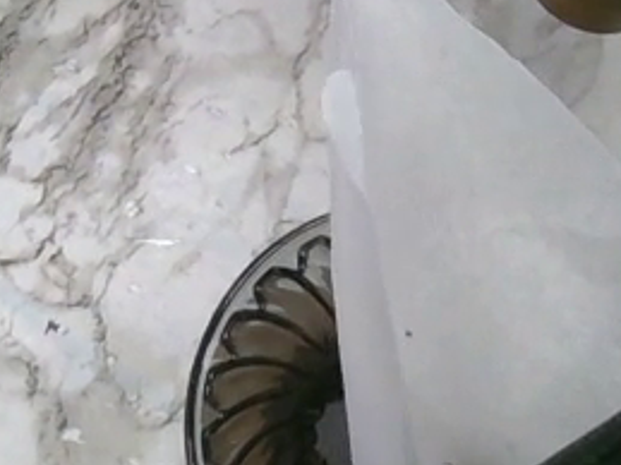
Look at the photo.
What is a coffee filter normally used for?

It holds back the coffee grounds while letting the brewed coffee pass through.

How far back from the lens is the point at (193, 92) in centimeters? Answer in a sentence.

The distance between the camera and the point at (193, 92) comes out to 44.1 cm.

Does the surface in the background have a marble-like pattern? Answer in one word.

Yes

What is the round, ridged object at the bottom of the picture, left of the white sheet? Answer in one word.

Dripper

